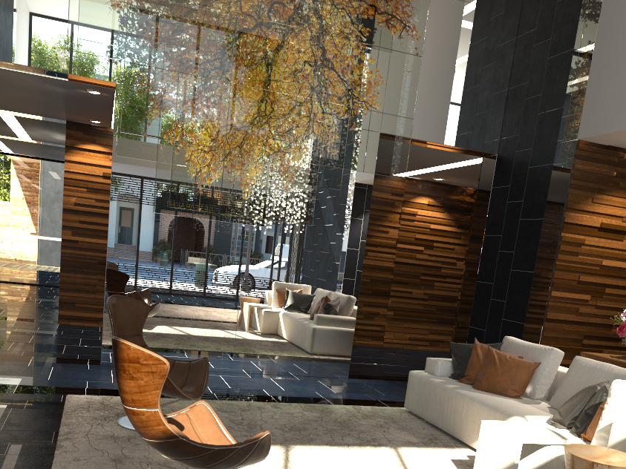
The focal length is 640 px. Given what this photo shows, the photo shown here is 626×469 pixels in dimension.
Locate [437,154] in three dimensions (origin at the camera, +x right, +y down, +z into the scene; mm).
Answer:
(1558, -963, 8485)

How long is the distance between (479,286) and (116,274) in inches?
167

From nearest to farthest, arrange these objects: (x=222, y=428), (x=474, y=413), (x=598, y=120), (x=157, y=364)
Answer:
(x=157, y=364)
(x=222, y=428)
(x=474, y=413)
(x=598, y=120)

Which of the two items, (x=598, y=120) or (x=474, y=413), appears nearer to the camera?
(x=474, y=413)

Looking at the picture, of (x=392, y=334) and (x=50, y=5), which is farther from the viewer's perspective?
(x=392, y=334)

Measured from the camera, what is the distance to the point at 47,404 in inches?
191

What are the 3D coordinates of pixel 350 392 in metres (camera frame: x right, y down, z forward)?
(0.40, 1.66, 6.62)

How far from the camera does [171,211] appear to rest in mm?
6819

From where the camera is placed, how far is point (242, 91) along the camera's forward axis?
6.12m

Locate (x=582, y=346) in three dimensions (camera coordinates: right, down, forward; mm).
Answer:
(2891, 1192, 6795)

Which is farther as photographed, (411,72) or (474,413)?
(411,72)

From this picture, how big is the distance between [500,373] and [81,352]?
467 centimetres

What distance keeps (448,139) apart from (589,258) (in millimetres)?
2116

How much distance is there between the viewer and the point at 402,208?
10.9 meters

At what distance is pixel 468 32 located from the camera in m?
7.85

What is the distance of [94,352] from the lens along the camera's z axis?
7297mm

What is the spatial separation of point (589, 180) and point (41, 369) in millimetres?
5731

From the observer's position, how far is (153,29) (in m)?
5.88

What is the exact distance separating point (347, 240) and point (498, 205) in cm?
187

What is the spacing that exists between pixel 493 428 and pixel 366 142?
133 inches

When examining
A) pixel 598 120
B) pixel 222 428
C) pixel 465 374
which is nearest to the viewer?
pixel 222 428

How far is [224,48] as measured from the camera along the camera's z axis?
6068mm

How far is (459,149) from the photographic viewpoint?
7.97 m
